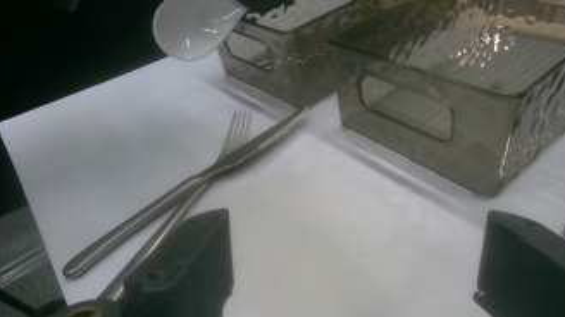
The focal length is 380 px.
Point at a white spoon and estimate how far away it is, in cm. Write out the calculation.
Location: (193, 23)
Edge pixels: (154, 30), (231, 30)
Apparent size = 231 - 154 = 77 px
Real size ≈ 5.3 cm
Distance from the camera = focal length · real size / apparent size = 380 · 5.3 / 77 = 26.2 cm
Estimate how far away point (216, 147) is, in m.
0.340
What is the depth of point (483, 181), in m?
0.243
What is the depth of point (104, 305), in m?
0.064
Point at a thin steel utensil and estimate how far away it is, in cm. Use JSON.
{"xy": [95, 252], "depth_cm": 26.2}
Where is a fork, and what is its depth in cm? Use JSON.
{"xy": [240, 128], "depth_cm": 35.6}
